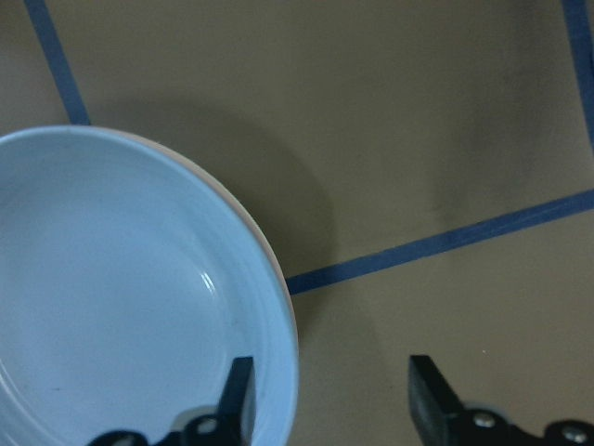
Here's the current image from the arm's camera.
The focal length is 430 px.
At what distance from the camera does the spot at pixel 389,273 appear?
Roughly 22.7 centimeters

Length of the straight line joining the spot at pixel 159,295 and the spot at pixel 389,273?
Roughly 12.2 centimeters

Range to the spot at pixel 369,76?
Roughly 20.9 centimeters

How much distance separates the camera from the spot at pixel 159,336?
Roughly 23.2 centimeters

Of the two, the spot at pixel 442,390 and the spot at pixel 384,315, which one is farther back?
The spot at pixel 384,315

Please tell me the depth of the spot at pixel 159,295 as seen from the camera.
Roughly 22.8 centimeters

Where along the depth axis is the spot at pixel 331,232, counting from the camera?
Roughly 22.5 centimeters

